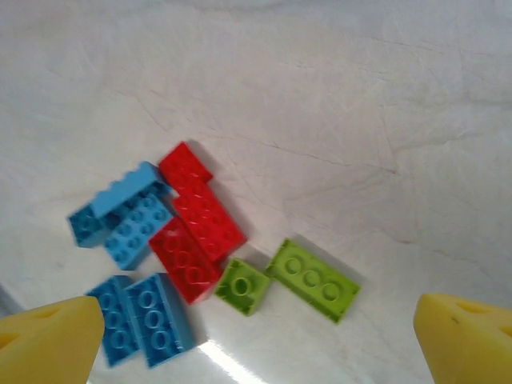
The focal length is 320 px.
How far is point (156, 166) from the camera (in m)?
0.278
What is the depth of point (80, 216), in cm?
28.2
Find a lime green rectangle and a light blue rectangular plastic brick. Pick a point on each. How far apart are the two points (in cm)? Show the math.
Lime green rectangle: pixel (315, 282), depth ≈ 22.9 cm
Light blue rectangular plastic brick: pixel (162, 327), depth ≈ 24.1 cm
Offset in the image plane ≈ 12.1 cm
Depth offset = 24.1 - 22.9 = 1.2 cm
Straight-line distance = √(offset in the image plane² + depth offset²) = √(12.1² + 1.2²) = 12.2 cm
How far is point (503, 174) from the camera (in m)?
0.222
